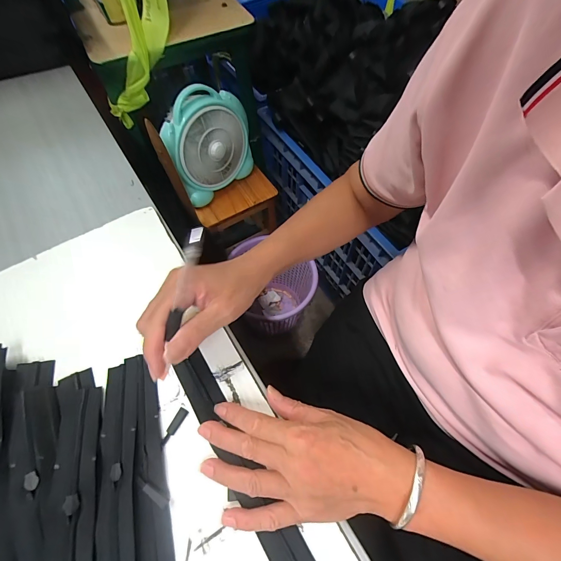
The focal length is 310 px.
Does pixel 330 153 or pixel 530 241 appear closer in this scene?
pixel 530 241

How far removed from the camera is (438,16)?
735 mm

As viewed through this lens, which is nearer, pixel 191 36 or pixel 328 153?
pixel 191 36

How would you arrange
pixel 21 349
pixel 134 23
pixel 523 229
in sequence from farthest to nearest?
pixel 134 23 > pixel 21 349 > pixel 523 229

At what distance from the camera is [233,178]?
0.842 metres

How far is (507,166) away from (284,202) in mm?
916

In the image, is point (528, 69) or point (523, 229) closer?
point (528, 69)

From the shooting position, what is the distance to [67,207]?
1.459 feet

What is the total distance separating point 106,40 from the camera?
0.616m

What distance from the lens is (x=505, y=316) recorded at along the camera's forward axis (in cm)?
24.8

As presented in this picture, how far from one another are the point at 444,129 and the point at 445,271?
10.9 cm

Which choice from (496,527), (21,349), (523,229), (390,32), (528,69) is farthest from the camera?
(390,32)

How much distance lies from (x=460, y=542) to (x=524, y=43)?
33.2 cm

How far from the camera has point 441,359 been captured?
0.321 m

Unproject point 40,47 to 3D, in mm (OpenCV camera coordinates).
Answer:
(-406, -396, 529)

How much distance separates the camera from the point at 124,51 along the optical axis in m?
0.586

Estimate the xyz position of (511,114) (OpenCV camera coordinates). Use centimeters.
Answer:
(13.6, -9.8, 18.3)

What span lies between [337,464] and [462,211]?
0.701 feet

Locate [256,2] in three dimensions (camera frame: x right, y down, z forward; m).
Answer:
(-0.096, -1.111, 1.245)

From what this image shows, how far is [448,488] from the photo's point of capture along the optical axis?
0.238 m

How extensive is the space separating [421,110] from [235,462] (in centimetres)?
31.2

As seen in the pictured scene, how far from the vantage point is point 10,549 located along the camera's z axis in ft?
0.774

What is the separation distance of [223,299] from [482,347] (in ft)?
0.756
